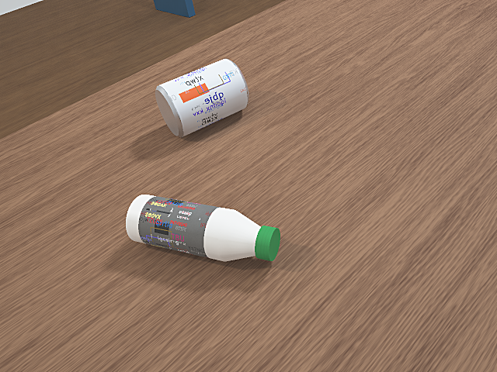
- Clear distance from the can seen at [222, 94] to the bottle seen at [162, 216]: 0.134 m
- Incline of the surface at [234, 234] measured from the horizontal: 39 degrees
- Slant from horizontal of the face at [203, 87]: 43 degrees
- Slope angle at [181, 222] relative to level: 32 degrees
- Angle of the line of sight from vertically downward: 50 degrees
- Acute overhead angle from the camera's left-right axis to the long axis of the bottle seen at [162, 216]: 22 degrees
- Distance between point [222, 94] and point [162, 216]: 0.222 m
